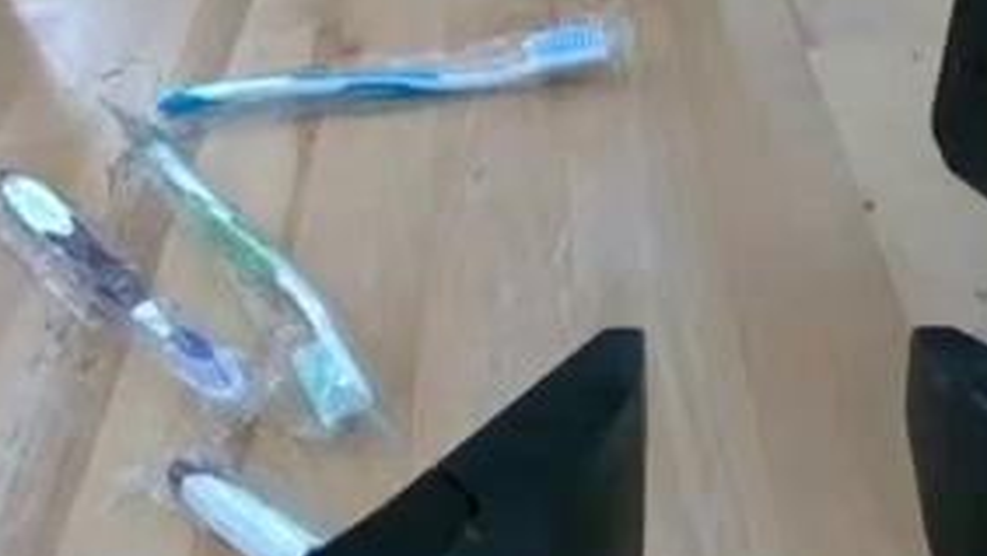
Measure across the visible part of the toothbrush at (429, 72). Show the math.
Actual span ≈ 18.3 cm
Endpoints: (170, 118), (619, 40)
Span in the image = √((619 − 170)² + (118 − 40)²) = 456 px
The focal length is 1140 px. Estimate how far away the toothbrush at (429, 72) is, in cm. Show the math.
Depth = focal length × actual span ÷ span in the image = 1140 × 18.3 ÷ 456 = 45.8 cm
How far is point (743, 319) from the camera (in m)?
0.326
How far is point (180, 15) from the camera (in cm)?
51.8
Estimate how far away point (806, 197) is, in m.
0.362
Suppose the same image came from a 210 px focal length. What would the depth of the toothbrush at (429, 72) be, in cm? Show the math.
Depth = focal length × actual span ÷ span in the image = 210 × 18.3 ÷ 456 = 8.4 cm
